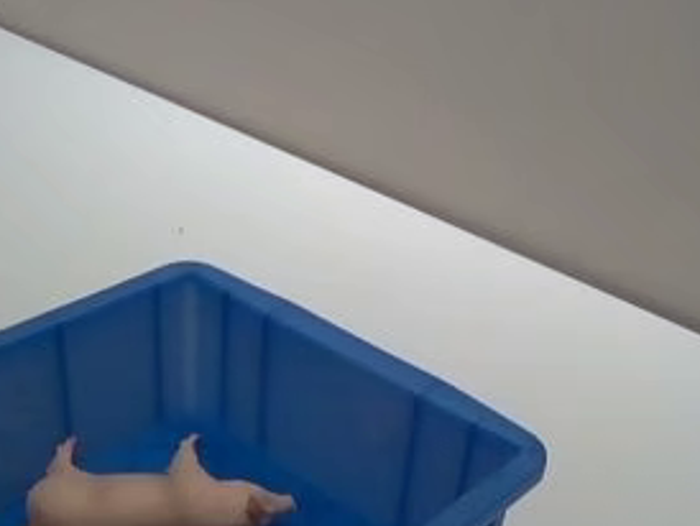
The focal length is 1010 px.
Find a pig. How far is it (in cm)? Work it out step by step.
Pixel: (146, 509)
Opposite edges: (27, 497), (296, 504)
Size in pixels = sqrt((296 - 27)^2 + (504 - 497)^2) = 269 px
True size: about 9.6 cm
Depth = focal length * true size / size in pixels = 1010 * 9.6 / 269 = 36.0 cm
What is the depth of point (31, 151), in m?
0.657
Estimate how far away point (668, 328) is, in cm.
56.8
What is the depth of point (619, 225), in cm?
59.2
